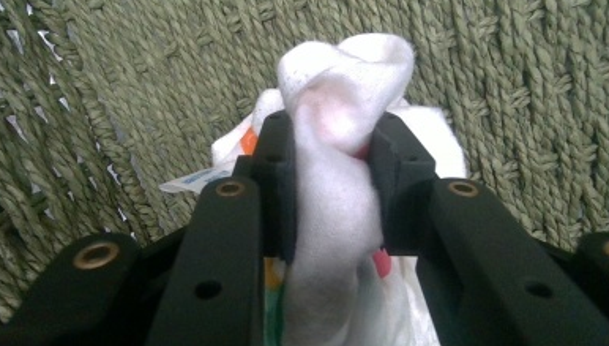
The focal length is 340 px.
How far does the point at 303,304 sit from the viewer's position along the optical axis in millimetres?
90

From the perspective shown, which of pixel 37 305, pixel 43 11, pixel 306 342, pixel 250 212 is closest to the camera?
pixel 37 305

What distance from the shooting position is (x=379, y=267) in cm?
10.2

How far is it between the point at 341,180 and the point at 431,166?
2.3 centimetres

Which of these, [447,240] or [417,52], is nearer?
[447,240]

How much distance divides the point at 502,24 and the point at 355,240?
8.1 centimetres

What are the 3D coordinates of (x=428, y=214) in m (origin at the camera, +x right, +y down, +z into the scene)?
(0.030, 0.010, 0.082)

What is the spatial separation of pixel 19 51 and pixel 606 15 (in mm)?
179

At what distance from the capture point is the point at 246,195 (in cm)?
7.6

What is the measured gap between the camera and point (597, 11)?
101 mm

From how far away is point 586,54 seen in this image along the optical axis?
0.105 m

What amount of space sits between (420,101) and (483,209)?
0.049 metres

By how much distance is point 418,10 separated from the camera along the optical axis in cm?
10.5

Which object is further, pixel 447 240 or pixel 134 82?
pixel 134 82

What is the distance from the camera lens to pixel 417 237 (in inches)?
3.53

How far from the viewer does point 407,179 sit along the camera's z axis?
8.3cm

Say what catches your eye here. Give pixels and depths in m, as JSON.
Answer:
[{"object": "bunched white cloth", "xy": [341, 171], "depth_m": 0.095}]

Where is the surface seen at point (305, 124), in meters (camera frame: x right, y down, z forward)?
(0.000, -0.014, 0.099)
